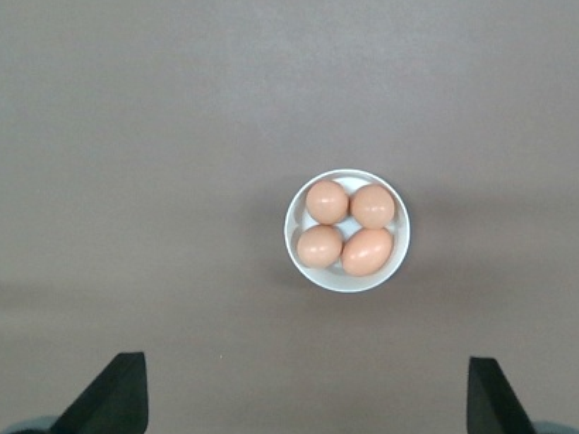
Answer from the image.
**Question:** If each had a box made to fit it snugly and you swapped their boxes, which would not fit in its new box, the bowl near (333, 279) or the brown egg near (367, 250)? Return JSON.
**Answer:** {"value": "the bowl"}

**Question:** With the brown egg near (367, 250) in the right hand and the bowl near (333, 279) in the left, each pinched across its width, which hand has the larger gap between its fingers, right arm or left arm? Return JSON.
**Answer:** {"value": "left arm"}

